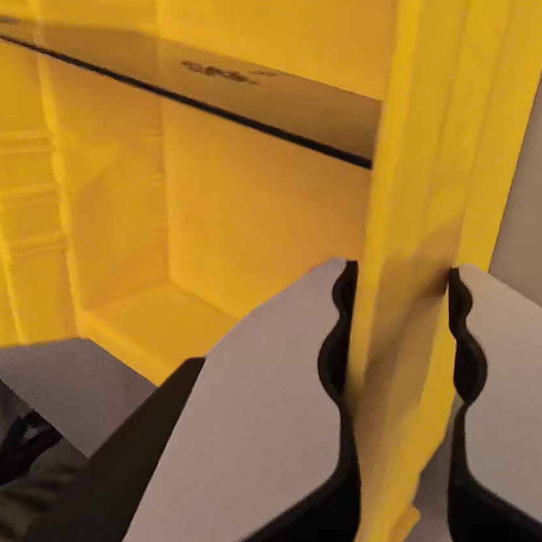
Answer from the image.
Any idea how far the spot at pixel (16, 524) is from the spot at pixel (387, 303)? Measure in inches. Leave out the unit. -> 21.1
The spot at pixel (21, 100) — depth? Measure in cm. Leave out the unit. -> 24.6
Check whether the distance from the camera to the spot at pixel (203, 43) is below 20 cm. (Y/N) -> N
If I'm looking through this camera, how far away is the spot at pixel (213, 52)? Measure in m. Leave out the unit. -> 0.233
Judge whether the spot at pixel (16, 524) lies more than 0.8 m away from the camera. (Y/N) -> N
